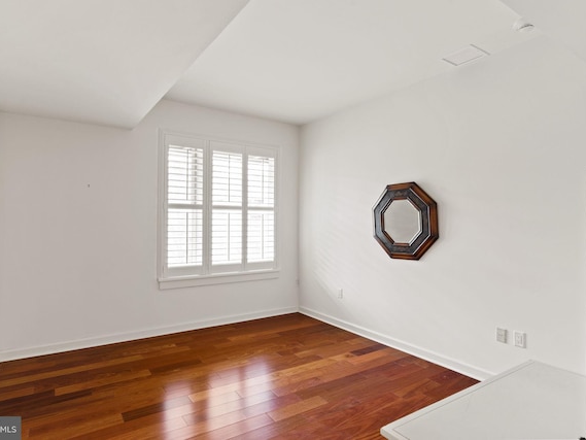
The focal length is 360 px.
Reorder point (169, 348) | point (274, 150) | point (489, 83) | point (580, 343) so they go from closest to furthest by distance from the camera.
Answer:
point (580, 343)
point (489, 83)
point (169, 348)
point (274, 150)

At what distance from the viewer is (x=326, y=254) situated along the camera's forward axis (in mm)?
4615

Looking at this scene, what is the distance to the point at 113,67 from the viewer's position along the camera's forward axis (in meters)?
2.31

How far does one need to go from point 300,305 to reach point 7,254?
345 centimetres

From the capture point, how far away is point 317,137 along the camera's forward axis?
478 centimetres

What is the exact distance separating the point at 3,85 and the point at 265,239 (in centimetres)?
311

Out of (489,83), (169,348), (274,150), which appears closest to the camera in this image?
(489,83)

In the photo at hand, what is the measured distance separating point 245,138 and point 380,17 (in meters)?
2.51

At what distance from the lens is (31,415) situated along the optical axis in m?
2.31

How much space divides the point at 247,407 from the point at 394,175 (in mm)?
2575

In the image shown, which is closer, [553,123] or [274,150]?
[553,123]

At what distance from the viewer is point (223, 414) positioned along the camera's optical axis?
2.39 meters

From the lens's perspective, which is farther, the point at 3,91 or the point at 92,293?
the point at 92,293

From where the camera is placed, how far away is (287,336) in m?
4.02

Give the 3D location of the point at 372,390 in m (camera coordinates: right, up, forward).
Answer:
(0.61, -1.32, 2.80)

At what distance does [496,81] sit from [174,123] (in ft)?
10.6

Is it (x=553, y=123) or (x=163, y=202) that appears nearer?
(x=553, y=123)

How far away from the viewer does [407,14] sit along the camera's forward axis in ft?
7.86

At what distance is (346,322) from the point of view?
433cm

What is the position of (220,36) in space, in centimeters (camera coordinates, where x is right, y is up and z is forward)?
(-54, 138, 267)

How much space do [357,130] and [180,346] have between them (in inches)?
121

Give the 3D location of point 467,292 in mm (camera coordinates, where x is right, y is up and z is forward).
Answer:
(1501, -623, 3156)

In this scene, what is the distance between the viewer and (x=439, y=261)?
3363 millimetres
